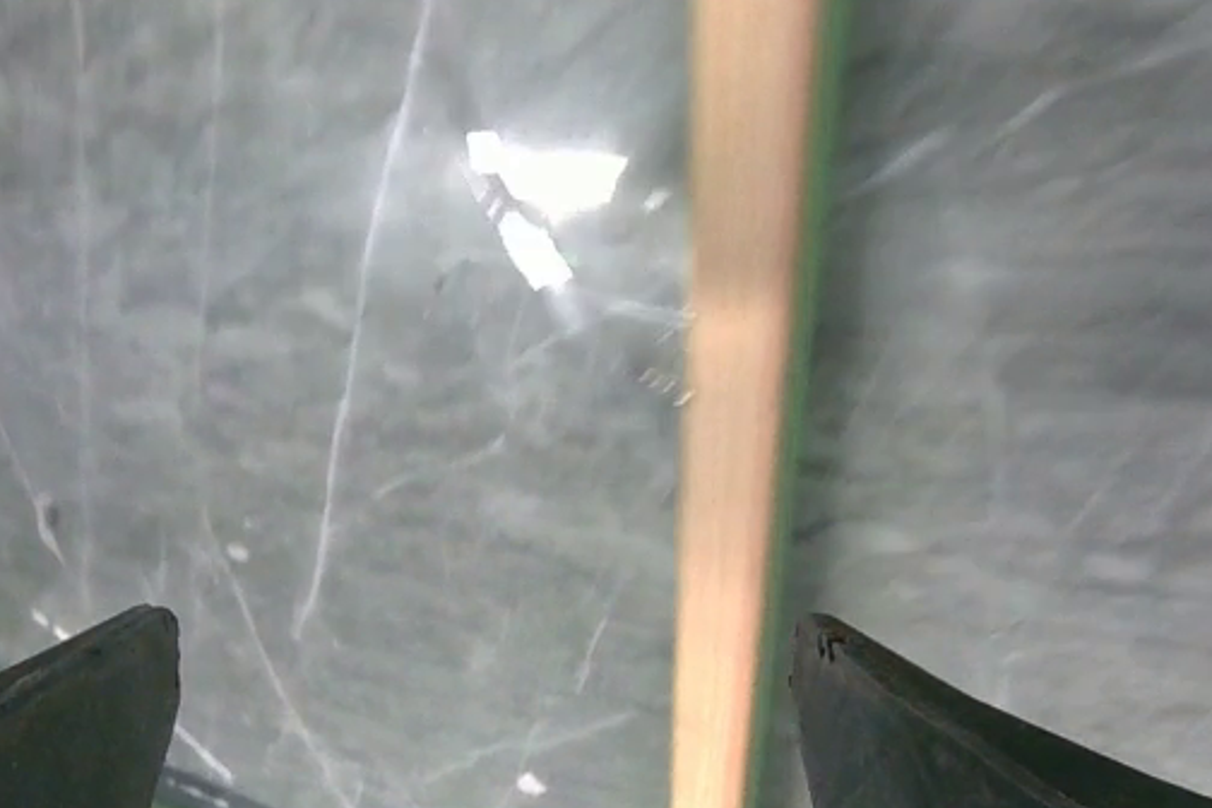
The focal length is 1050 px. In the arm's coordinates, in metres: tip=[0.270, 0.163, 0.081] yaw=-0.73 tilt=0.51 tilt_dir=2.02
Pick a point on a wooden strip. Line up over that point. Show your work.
Wooden strip: at (758, 46)
Where the gripper would land: (665, 384)
Offset right in the image ≈ 0.014 m
Offset up in the image ≈ 0.066 m
Image right, in the arm's axes = (cos(yaw), sin(yaw)) = (cos(-0.73), sin(-0.73)) = (0.745, -0.667)
Image up, in the arm's axes = (-sin(yaw), cos(yaw)) = (0.667, 0.745)
Move = offset right × image right + offset up × image up = 0.014 × (0.745, -0.667) + 0.066 × (0.667, 0.745) = (0.054, 0.040) m
Goal = tip + move = (0.270, 0.163) + (0.054, 0.040) = (0.324, 0.203) m
Distance to move = √(0.054² + 0.040²) = 0.067 m
Lined up before the move (within 0.02 m)? 0.067 ≥ 0.02, so no
